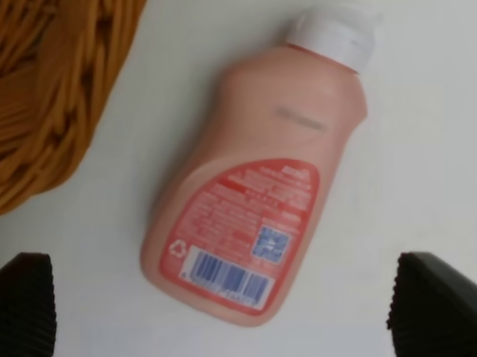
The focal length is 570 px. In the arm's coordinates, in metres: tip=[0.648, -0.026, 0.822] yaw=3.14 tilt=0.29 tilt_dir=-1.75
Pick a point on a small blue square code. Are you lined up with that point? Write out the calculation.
Small blue square code: at (269, 240)
Where the gripper would land: (207, 207)
Offset right in the picture ~ 0.019 m
Offset up in the picture ~ -0.011 m
Picture right, in the arm's axes = (cos(yaw), sin(yaw)) = (cos(3.14), sin(3.14)) = (-1.000, 0.002)
Picture up, in the arm's axes = (-sin(yaw), cos(yaw)) = (-0.002, -1.000)
Move = offset right * picture right + offset up * picture up = 0.019 * (-1.000, 0.002) + (-0.011) * (-0.002, -1.000) = (-0.019, 0.011) m
New position = tip + move = (0.648, -0.026) + (-0.019, 0.011) = (0.629, -0.015) m
Length of the move = sqrt((-0.019)**2 + 0.011**2) = 0.022 m
Lined up (within 0.02 m)? 0.022 >= 0.02, so no
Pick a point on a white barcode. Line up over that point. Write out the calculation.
White barcode: at (229, 275)
Where the gripper would land: (207, 207)
Offset right in the picture ~ 0.006 m
Offset up in the picture ~ -0.022 m
Picture right, in the arm's axes = (cos(yaw), sin(yaw)) = (cos(3.14), sin(3.14)) = (-1.000, 0.002)
Picture up, in the arm's axes = (-sin(yaw), cos(yaw)) = (-0.002, -1.000)
Move = offset right * picture right + offset up * picture up = 0.006 * (-1.000, 0.002) + (-0.022) * (-0.002, -1.000) = (-0.006, 0.022) m
New position = tip + move = (0.648, -0.026) + (-0.006, 0.022) = (0.642, -0.004) m
Length of the move = sqrt((-0.006)**2 + 0.022**2) = 0.023 m
Lined up before the move (within 0.02 m)? 0.023 >= 0.02, so no
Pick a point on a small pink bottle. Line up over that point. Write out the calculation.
Small pink bottle: at (263, 187)
Where the gripper would land: (207, 207)
Offset right in the picture ~ 0.017 m
Offset up in the picture ~ 0.006 m
Picture right, in the arm's axes = (cos(yaw), sin(yaw)) = (cos(3.14), sin(3.14)) = (-1.000, 0.002)
Picture up, in the arm's axes = (-sin(yaw), cos(yaw)) = (-0.002, -1.000)
Move = offset right * picture right + offset up * picture up = 0.017 * (-1.000, 0.002) + 0.006 * (-0.002, -1.000) = (-0.017, -0.006) m
New position = tip + move = (0.648, -0.026) + (-0.017, -0.006) = (0.631, -0.032) m
Length of the move = sqrt((-0.017)**2 + (-0.006)**2) = 0.018 m
Lined up before the move (within 0.02 m)? 0.018 < 0.02, so yes
